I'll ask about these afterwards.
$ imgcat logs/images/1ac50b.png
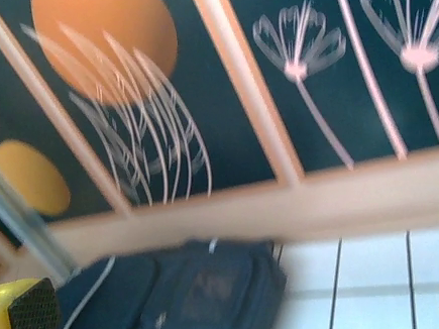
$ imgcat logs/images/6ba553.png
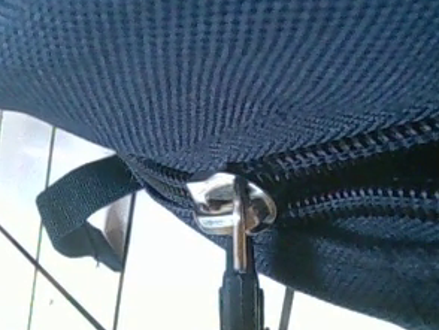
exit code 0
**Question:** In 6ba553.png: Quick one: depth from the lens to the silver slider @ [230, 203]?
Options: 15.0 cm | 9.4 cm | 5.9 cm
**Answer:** 9.4 cm

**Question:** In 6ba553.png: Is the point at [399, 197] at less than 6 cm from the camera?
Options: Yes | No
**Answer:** No

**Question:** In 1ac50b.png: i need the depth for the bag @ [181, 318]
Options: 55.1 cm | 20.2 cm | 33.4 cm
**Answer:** 55.1 cm

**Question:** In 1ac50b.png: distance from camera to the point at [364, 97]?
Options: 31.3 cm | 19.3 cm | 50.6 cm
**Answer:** 50.6 cm

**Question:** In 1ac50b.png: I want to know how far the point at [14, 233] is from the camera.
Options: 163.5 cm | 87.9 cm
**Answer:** 87.9 cm

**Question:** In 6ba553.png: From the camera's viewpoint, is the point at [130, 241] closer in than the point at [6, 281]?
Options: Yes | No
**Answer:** Yes

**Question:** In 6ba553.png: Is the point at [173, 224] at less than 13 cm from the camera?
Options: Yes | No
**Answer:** No

